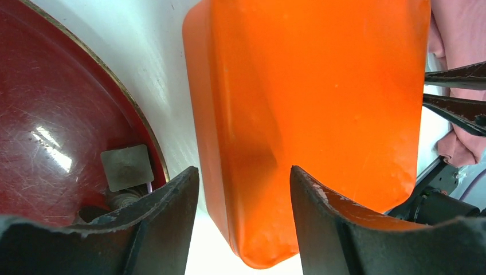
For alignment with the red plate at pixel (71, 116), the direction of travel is left.
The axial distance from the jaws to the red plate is 26 millimeters.
